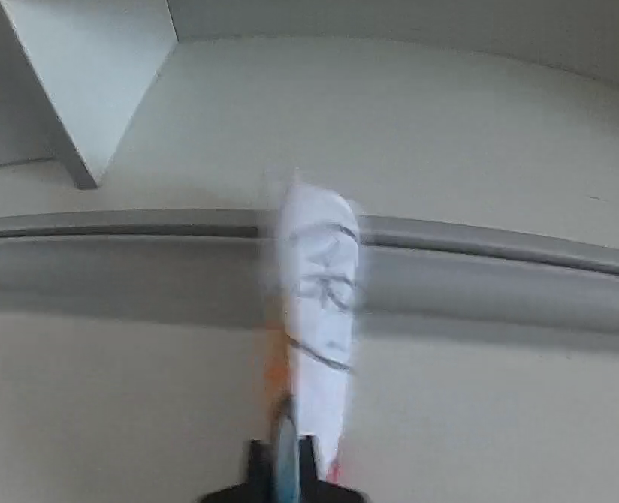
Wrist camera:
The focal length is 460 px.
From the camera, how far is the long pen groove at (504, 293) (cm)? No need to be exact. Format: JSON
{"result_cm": 17}

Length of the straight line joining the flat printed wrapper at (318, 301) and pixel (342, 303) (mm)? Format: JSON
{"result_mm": 8}

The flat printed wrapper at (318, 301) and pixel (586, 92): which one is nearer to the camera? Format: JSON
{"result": "flat printed wrapper at (318, 301)"}

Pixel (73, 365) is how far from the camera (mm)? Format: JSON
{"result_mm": 157}

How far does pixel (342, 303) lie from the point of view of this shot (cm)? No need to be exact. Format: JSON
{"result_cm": 13}

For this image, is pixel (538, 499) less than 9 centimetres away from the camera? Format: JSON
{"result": false}

